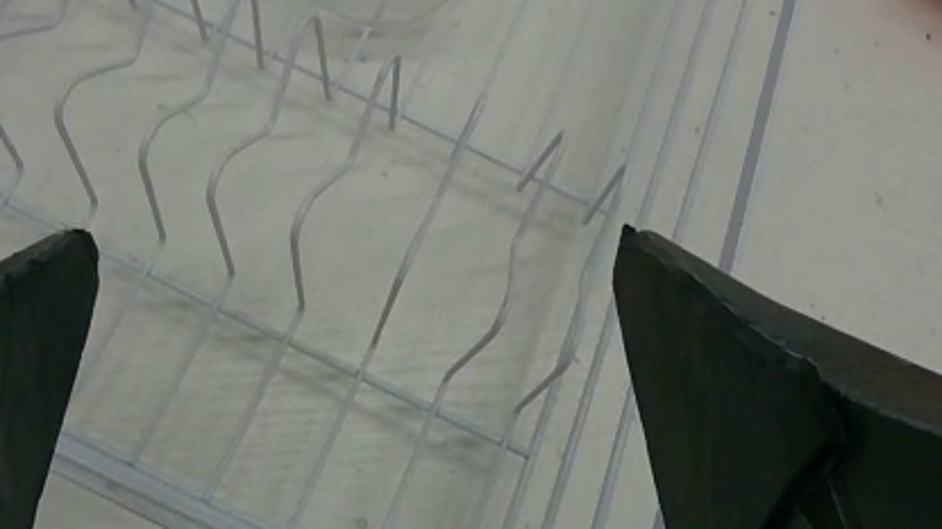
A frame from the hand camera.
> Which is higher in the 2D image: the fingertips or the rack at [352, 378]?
the fingertips
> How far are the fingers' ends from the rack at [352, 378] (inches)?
8.5 inches
